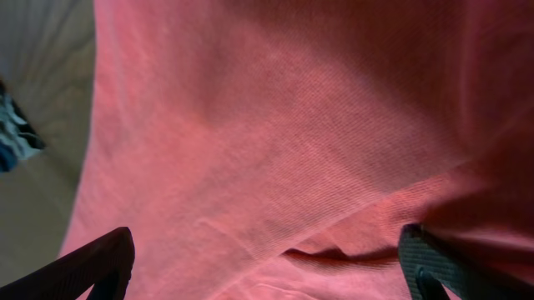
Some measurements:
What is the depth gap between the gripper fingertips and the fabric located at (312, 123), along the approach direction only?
~1.8 cm.
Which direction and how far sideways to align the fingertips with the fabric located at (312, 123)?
Right 1.7 cm.
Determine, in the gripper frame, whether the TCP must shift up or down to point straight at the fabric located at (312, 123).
Up.
